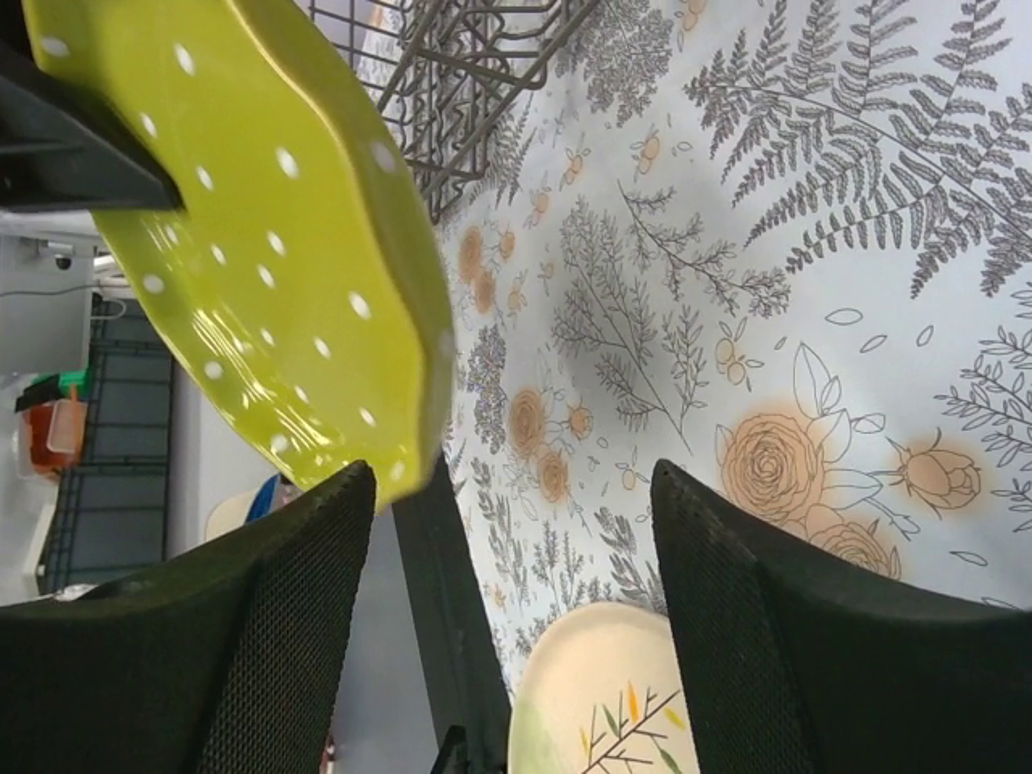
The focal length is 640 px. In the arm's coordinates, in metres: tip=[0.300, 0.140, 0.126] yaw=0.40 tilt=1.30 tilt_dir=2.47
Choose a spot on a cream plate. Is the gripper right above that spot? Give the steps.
Cream plate: at (600, 708)
Going straight down, the gripper lands at: (815, 478)
Offset right in the image ≈ -0.110 m
Offset up in the image ≈ -0.102 m
Image right, in the arm's axes = (cos(yaw), sin(yaw)) = (cos(0.40), sin(0.40)) = (0.921, 0.389)
Image up, in the arm's axes = (-sin(yaw), cos(yaw)) = (-0.389, 0.921)
Move = offset right · image right + offset up · image up = -0.110 · (0.921, 0.389) + (-0.102) · (-0.389, 0.921) = (-0.062, -0.137) m
Goal = tip + move = (0.300, 0.140) + (-0.062, -0.137) = (0.238, 0.003) m
Length of the move = √((-0.062)² + (-0.137)²) = 0.150 m
Lined up (within 0.02 m)? 0.150 ≥ 0.02, so no
